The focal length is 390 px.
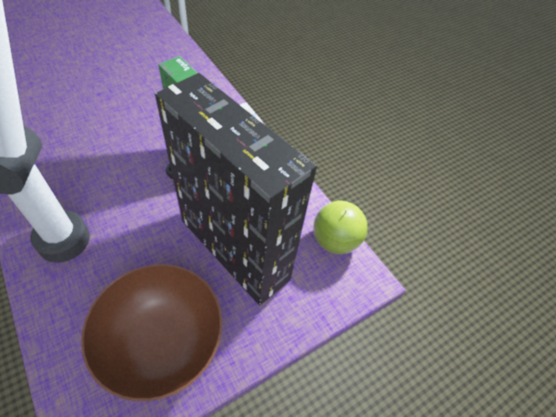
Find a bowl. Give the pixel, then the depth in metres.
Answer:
[151, 333], 0.542 metres

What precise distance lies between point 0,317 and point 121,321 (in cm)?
91.3

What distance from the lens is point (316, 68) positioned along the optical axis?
79.81 inches

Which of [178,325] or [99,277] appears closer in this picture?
[178,325]

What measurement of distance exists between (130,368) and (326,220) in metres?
0.34

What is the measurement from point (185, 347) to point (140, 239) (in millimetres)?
197

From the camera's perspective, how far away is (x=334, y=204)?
2.016 ft

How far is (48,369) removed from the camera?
0.51 m

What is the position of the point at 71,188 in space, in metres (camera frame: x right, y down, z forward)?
(-0.367, -0.035, 0.680)

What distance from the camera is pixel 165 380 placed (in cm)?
50.0

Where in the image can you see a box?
[235, 183]

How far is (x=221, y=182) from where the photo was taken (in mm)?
437

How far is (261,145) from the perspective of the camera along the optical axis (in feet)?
1.34

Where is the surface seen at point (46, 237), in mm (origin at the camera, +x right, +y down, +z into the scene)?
(-342, 43, 563)

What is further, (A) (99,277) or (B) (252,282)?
(A) (99,277)

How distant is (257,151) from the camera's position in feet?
1.32

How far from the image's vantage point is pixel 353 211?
1.981 feet

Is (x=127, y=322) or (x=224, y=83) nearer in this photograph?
(x=127, y=322)

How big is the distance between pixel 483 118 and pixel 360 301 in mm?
1622
